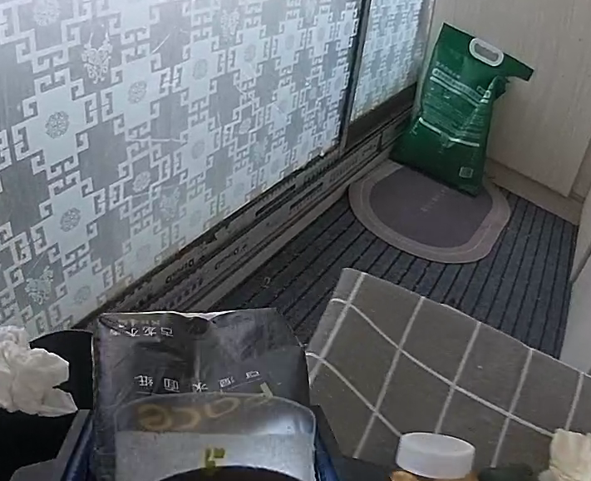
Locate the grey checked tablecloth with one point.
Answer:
[491,374]

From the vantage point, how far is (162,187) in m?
0.649

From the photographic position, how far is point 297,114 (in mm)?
904

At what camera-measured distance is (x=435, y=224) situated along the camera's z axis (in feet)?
3.935

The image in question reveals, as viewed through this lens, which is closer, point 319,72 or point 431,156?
point 319,72

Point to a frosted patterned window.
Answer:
(117, 58)

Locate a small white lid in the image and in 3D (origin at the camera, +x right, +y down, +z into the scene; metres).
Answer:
[437,453], at (0.056, 0.077, 0.173)

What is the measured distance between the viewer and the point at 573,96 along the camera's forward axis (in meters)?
1.197

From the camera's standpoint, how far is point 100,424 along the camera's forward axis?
0.320 feet

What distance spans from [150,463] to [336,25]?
92.6 cm

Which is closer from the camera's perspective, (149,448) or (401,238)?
(149,448)

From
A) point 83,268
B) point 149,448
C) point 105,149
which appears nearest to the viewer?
point 149,448

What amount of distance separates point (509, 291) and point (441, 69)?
0.619 m

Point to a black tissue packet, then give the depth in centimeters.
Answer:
[204, 458], 8.8 centimeters

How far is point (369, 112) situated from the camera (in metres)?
1.327

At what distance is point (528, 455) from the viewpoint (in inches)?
8.07

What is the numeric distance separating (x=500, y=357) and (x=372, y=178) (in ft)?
3.539

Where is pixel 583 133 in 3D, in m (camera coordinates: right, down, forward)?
(0.807, -0.303, 1.227)

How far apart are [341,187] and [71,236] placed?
0.762m

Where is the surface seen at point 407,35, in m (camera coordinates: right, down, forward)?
(0.343, -0.591, 1.378)

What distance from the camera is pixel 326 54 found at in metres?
0.906
